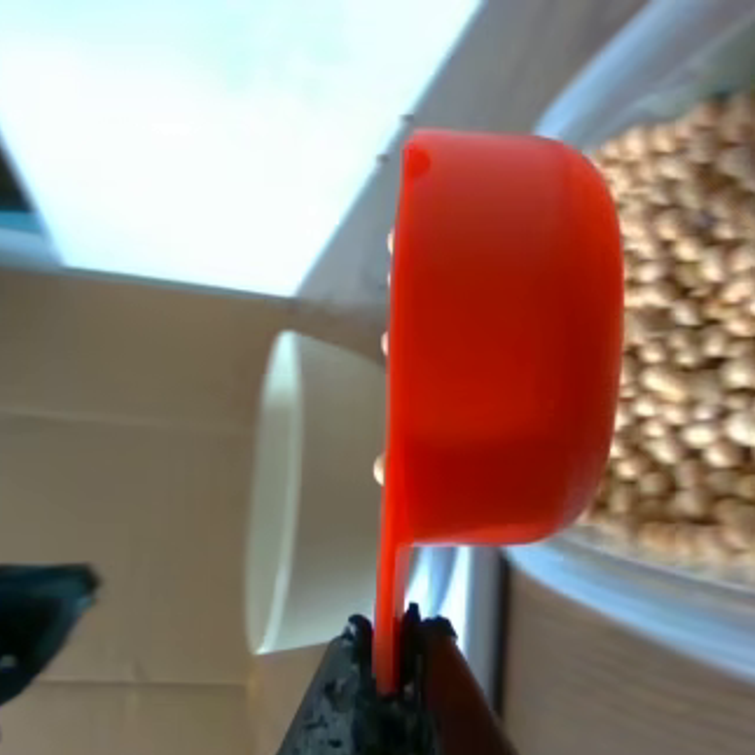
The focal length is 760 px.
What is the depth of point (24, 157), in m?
0.790
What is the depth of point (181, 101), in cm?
63.3
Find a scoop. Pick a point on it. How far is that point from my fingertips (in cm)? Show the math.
Where the fingertips would meet: pixel (367, 695), depth ~ 9.5 cm
Scoop: pixel (503, 330), depth ~ 8.4 cm
Ahead = object depth - fingertip depth = 8.4 - 9.5 = -1.1 cm
Right of the fingertips ~ 1.5 cm
Down from the fingertips ~ -4.4 cm
Straight-line distance = sqrt(ahead**2 + right**2 + down**2) = sqrt((-1.1)**2 + 1.5**2 + (-4.4)**2) = 4.8 cm
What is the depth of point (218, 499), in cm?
116.1
